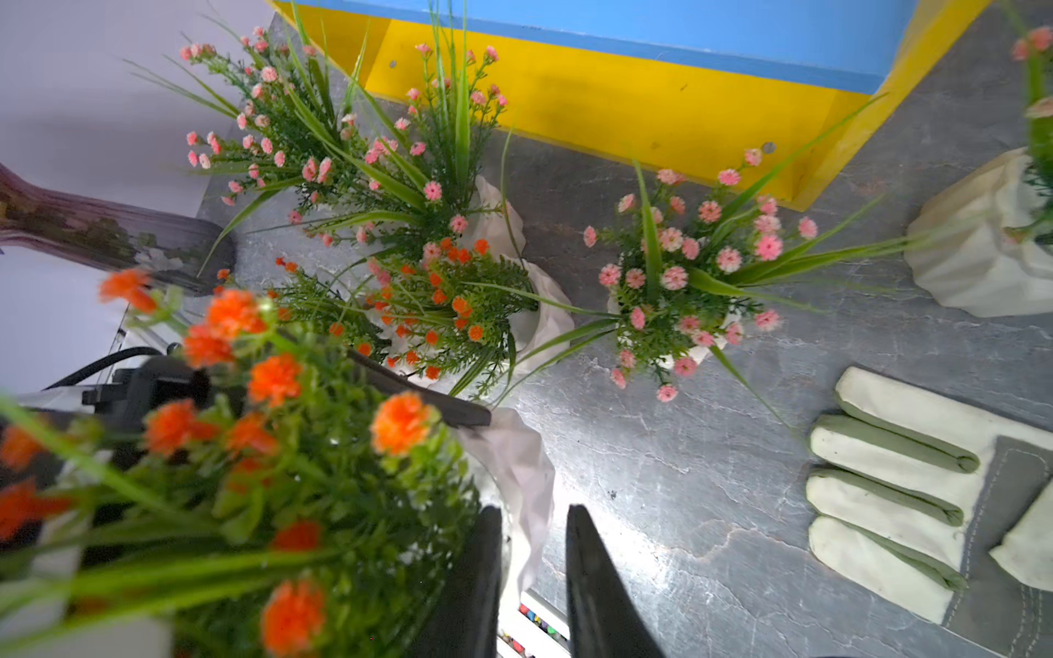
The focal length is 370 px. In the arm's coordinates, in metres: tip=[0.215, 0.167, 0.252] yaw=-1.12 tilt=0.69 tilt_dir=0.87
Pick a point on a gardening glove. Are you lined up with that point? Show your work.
Gardening glove: pixel (908, 448)
Going straight down, the gripper lands at: (620, 428)
Offset right in the picture ≈ 0.191 m
Offset up in the picture ≈ -0.004 m
Picture right, in the arm's axes = (cos(yaw), sin(yaw)) = (cos(-1.12), sin(-1.12)) = (0.436, -0.900)
Picture up, in the arm's axes = (-sin(yaw), cos(yaw)) = (0.900, 0.436)
Move = offset right · picture right + offset up · picture up = 0.191 · (0.436, -0.900) + (-0.004) · (0.900, 0.436) = (0.080, -0.174) m
Target = tip + move = (0.215, 0.167) + (0.080, -0.174) = (0.295, -0.007) m
Length of the move = √(0.080² + (-0.174)²) = 0.192 m
Lined up (within 0.02 m)? 0.192 ≥ 0.02, so no
